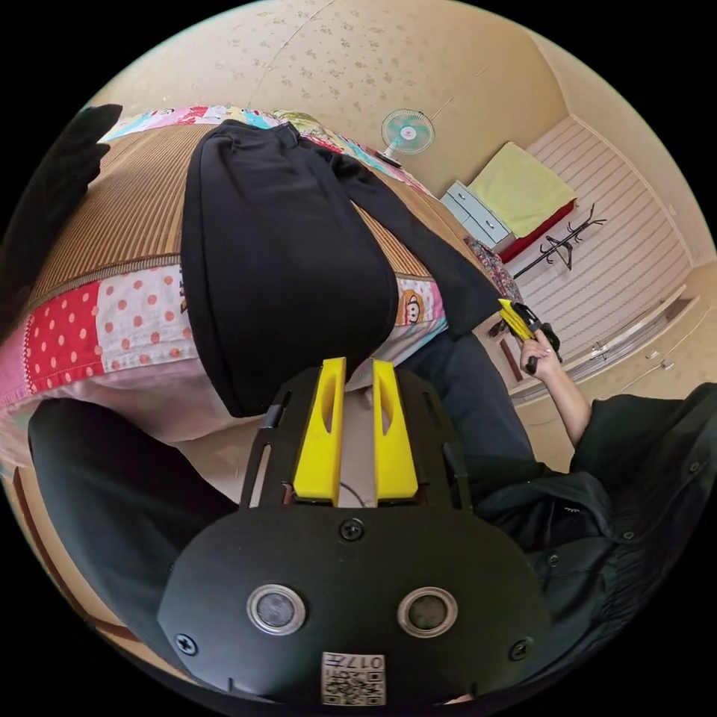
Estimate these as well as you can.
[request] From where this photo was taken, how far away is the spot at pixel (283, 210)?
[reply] Its depth is about 21.9cm.
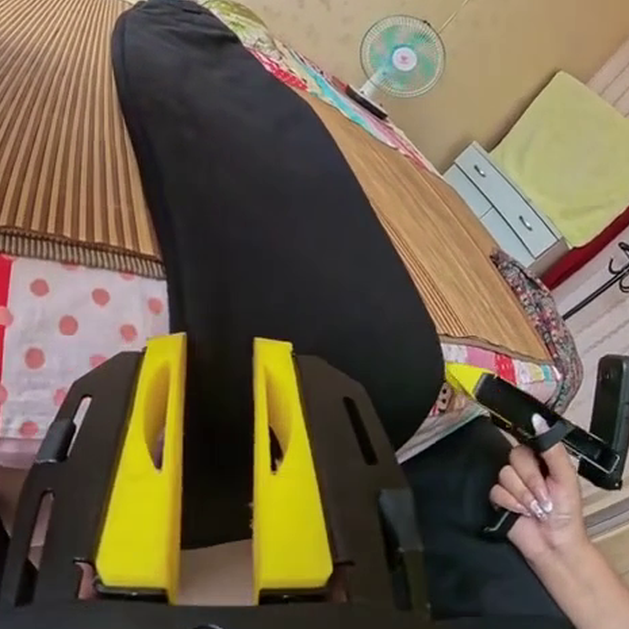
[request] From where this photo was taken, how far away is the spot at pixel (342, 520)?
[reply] Its depth is about 7.0cm.
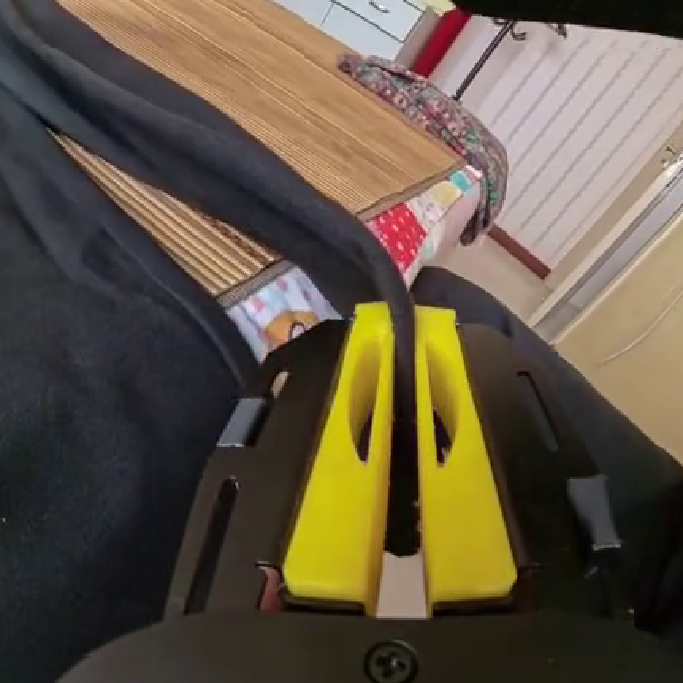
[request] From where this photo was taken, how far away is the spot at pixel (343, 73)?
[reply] Its depth is about 86.3cm.
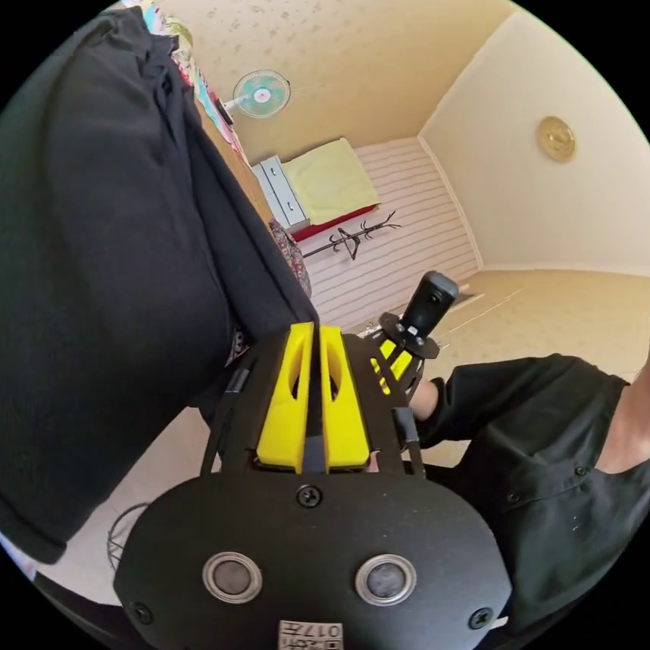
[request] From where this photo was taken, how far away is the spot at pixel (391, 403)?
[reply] Its depth is about 7.7cm.
